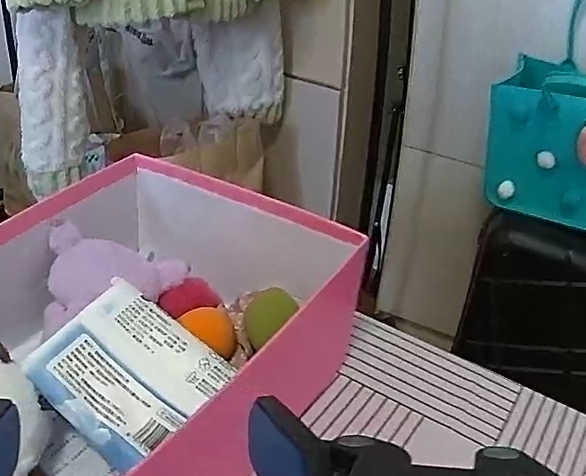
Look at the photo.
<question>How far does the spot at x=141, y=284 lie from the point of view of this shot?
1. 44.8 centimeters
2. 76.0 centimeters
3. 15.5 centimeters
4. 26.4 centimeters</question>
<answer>1</answer>
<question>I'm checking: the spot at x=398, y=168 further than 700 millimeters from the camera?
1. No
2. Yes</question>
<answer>2</answer>
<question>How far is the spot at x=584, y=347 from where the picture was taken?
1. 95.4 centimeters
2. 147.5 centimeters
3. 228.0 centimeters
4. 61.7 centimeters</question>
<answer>1</answer>
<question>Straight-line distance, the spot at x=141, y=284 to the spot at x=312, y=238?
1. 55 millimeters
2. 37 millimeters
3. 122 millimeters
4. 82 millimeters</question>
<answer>3</answer>
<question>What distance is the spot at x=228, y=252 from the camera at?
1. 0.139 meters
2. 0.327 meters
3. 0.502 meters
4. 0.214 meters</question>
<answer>3</answer>
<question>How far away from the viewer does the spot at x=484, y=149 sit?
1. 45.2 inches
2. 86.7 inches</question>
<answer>1</answer>
